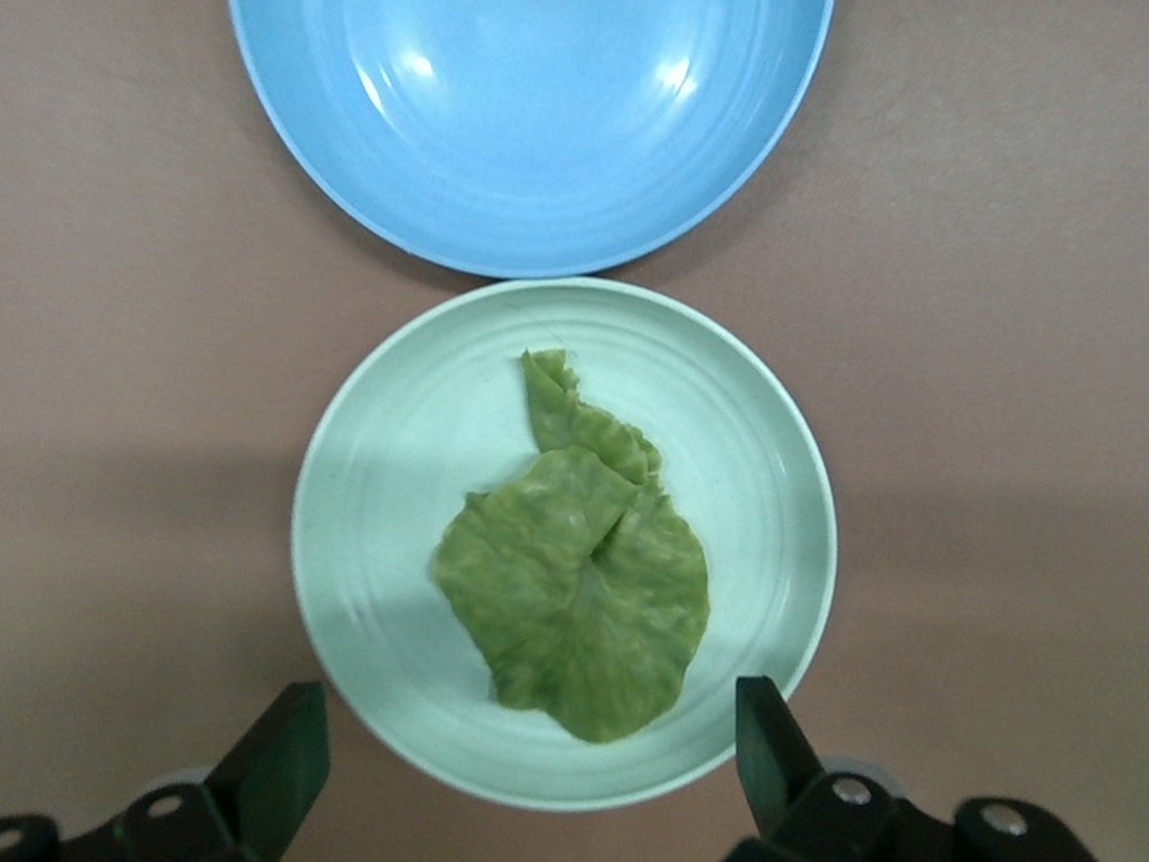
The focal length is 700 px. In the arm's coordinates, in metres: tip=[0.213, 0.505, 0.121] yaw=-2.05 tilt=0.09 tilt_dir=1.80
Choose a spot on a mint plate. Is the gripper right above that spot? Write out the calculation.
Mint plate: at (359, 521)
Spot straight below the gripper: (564, 554)
Offset right in the image ~ -0.078 m
Offset up in the image ~ 0.009 m
Image right, in the arm's axes = (cos(yaw), sin(yaw)) = (cos(-2.05), sin(-2.05)) = (-0.461, -0.887)
Image up, in the arm's axes = (-sin(yaw), cos(yaw)) = (0.887, -0.461)
Move = offset right * image right + offset up * image up = -0.078 * (-0.461, -0.887) + 0.009 * (0.887, -0.461) = (0.044, 0.065) m
Goal = tip + move = (0.213, 0.505) + (0.044, 0.065) = (0.257, 0.570) m
Length of the move = sqrt(0.044**2 + 0.065**2) = 0.078 m
Lined up (within 0.02 m)? 0.078 >= 0.02, so no
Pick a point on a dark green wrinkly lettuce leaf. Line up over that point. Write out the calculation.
Dark green wrinkly lettuce leaf: at (578, 575)
Spot straight below the gripper: (564, 554)
Offset right in the image ~ 0.005 m
Offset up in the image ~ -0.009 m
Image right, in the arm's axes = (cos(yaw), sin(yaw)) = (cos(-2.05), sin(-2.05)) = (-0.461, -0.887)
Image up, in the arm's axes = (-sin(yaw), cos(yaw)) = (0.887, -0.461)
Move = offset right * image right + offset up * image up = 0.005 * (-0.461, -0.887) + (-0.009) * (0.887, -0.461) = (-0.010, 0.000) m
Goal = tip + move = (0.213, 0.505) + (-0.010, 0.000) = (0.203, 0.505) m
Length of the move = sqrt((-0.010)**2 + 0.000**2) = 0.010 m
Lined up already (within 0.02 m)? 0.010 < 0.02, so yes
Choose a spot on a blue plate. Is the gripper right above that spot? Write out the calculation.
Blue plate: at (539, 126)
Spot straight below the gripper: (564, 554)
Offset right in the image ~ -0.008 m
Offset up in the image ~ 0.152 m
Image right, in the arm's axes = (cos(yaw), sin(yaw)) = (cos(-2.05), sin(-2.05)) = (-0.461, -0.887)
Image up, in the arm's axes = (-sin(yaw), cos(yaw)) = (0.887, -0.461)
Move = offset right * image right + offset up * image up = -0.008 * (-0.461, -0.887) + 0.152 * (0.887, -0.461) = (0.139, -0.063) m
Goal = tip + move = (0.213, 0.505) + (0.139, -0.063) = (0.352, 0.442) m
Length of the move = sqrt(0.139**2 + (-0.063)**2) = 0.153 m
Lined up (within 0.02 m)? 0.153 >= 0.02, so no
